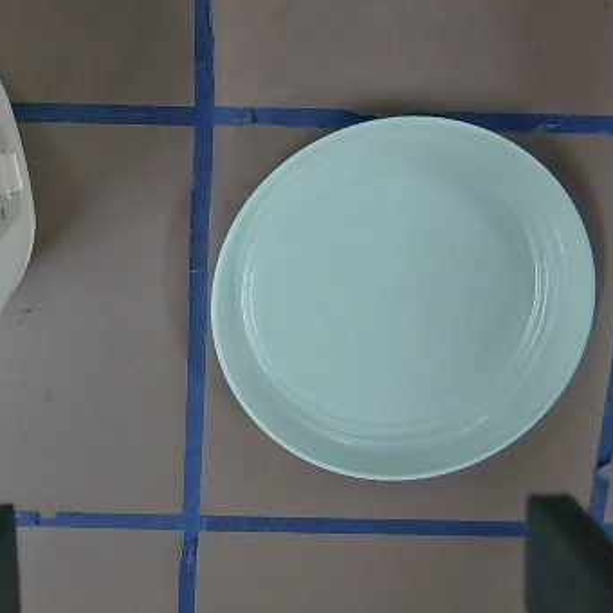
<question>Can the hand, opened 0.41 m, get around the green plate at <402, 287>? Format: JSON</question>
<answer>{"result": true}</answer>
